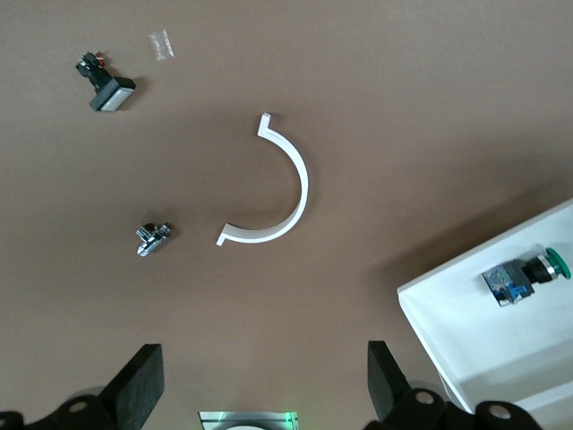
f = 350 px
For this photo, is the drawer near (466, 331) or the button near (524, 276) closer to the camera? button
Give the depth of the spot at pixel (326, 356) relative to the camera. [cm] 59.5
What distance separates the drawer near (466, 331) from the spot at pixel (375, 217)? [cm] 23.3
